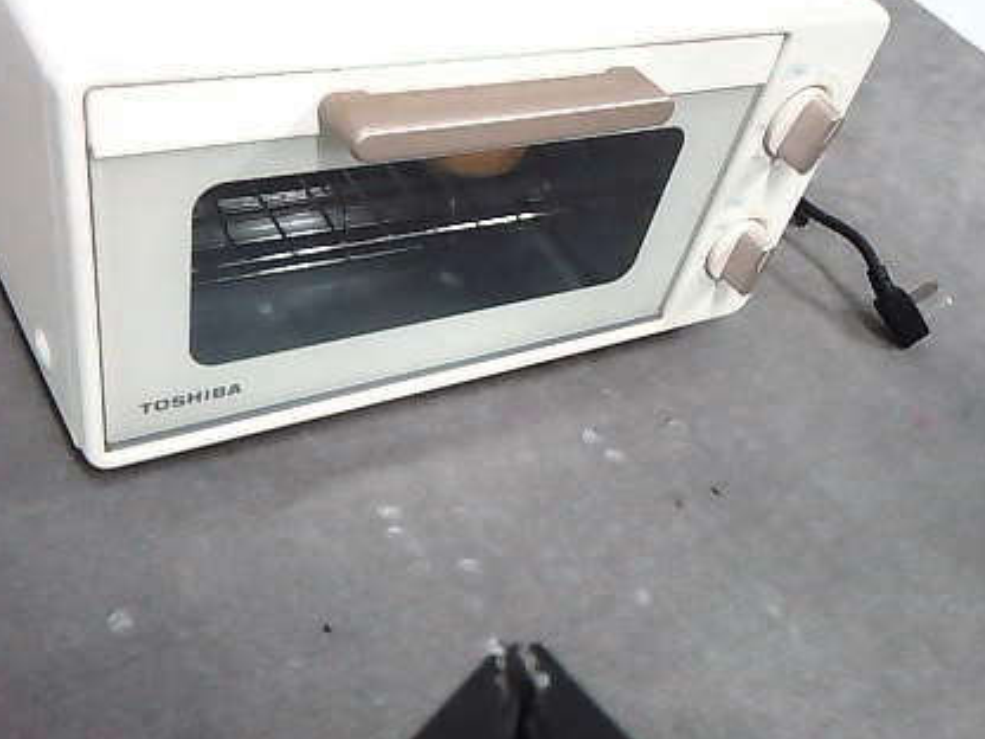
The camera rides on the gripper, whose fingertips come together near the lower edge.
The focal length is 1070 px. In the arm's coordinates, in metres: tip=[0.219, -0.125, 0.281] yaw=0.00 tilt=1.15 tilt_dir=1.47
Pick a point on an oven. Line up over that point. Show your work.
Oven: pixel (382, 155)
Spot straight below the gripper: below the picture
Gap right in the picture ≈ -0.029 m
Gap up in the picture ≈ 0.254 m
Picture right, in the arm's axes = (cos(yaw), sin(yaw)) = (cos(0.00), sin(0.00)) = (1.000, 0.000)
Picture up, in the arm's axes = (-sin(yaw), cos(yaw)) = (0.000, 1.000)
Move = gap right × picture right + gap up × picture up = -0.029 × (1.000, 0.000) + 0.254 × (0.000, 1.000) = (-0.029, 0.254) m
Target = tip + move = (0.219, -0.125) + (-0.029, 0.254) = (0.190, 0.129) m
Distance to move = √((-0.029)² + 0.254²) = 0.256 m
Lined up before moving (within 0.02 m)? 0.256 ≥ 0.02, so no
